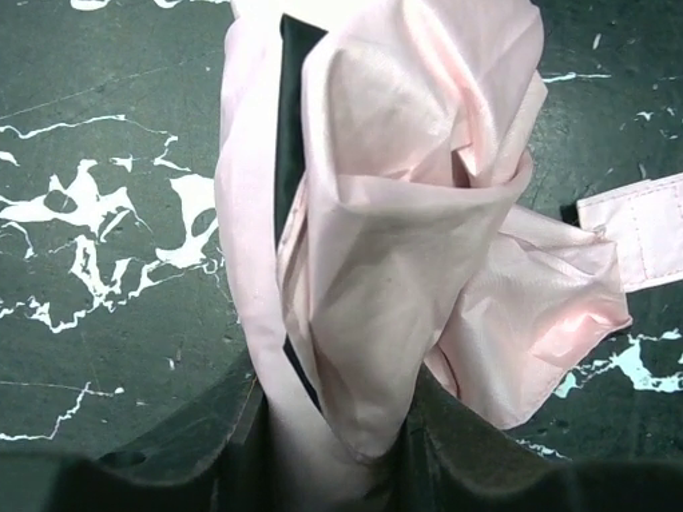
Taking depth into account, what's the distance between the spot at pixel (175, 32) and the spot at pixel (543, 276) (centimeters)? My estimate is 12.5 centimeters.
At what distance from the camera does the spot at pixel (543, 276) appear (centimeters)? 15.6 centimeters.
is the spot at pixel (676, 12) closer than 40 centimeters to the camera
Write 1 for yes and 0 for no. 1
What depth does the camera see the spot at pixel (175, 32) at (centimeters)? That's 17.1 centimeters.
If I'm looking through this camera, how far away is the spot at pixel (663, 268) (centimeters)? Around 16.8 centimeters.
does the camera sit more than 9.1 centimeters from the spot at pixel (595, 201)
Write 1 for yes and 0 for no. 1
